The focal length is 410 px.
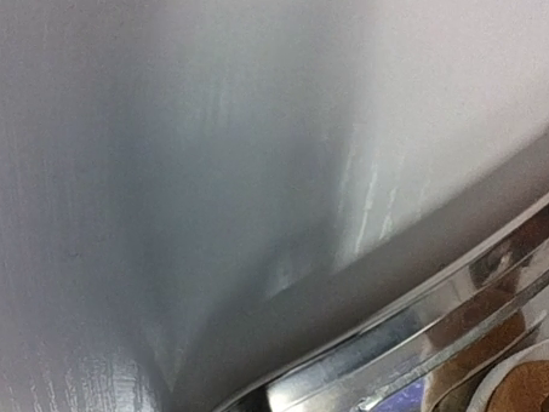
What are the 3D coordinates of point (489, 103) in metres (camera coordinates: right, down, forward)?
(0.043, -0.020, 0.073)

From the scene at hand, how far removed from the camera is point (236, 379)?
0.281 feet

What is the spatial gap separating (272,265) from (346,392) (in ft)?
0.136

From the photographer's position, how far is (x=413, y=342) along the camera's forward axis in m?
0.089

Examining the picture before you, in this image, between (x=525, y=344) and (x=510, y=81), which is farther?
(x=525, y=344)

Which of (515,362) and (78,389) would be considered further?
(515,362)

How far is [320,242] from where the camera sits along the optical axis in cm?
7.6

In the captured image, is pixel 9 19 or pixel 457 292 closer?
pixel 9 19

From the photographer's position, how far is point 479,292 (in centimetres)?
8.8

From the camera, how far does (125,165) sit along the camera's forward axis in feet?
0.197

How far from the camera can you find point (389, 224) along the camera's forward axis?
0.078 m

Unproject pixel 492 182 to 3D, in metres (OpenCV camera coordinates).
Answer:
(0.047, -0.006, 0.081)

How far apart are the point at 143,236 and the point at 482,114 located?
6.8cm

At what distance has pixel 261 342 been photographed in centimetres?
8.2

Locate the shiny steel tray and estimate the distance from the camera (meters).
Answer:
[329,365], 0.085 meters

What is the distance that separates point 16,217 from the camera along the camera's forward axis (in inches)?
2.28
